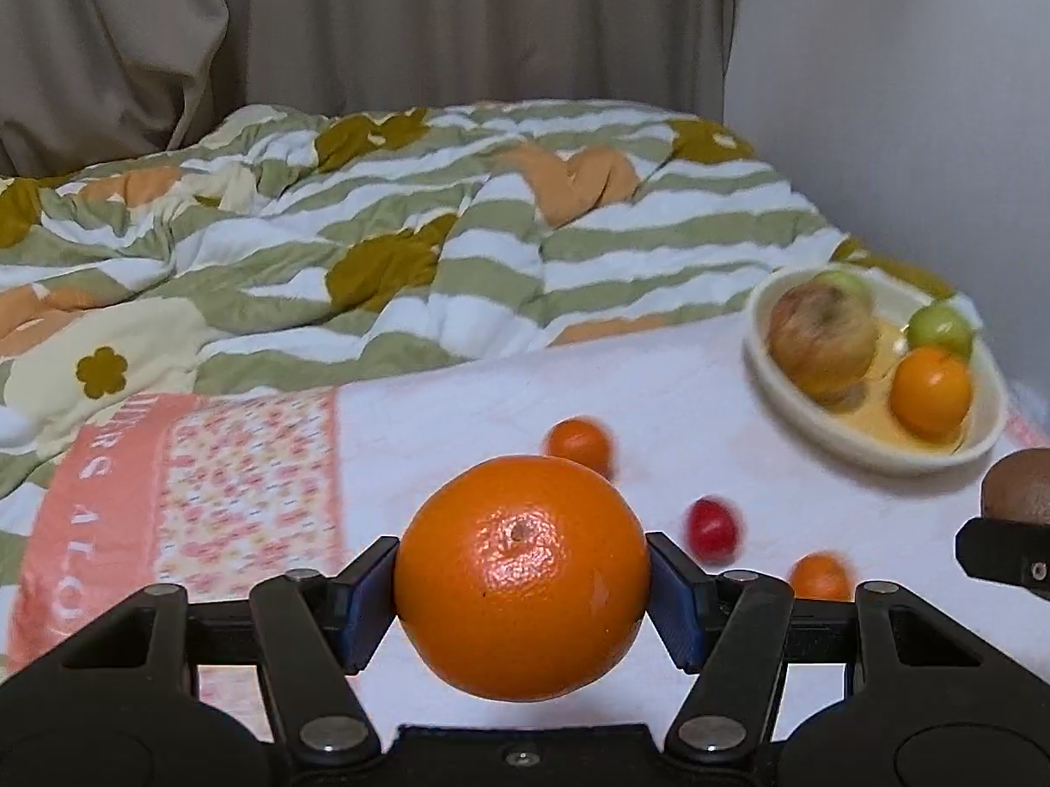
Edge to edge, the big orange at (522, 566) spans 2.1 in.
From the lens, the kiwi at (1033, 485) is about 5.8 in away.
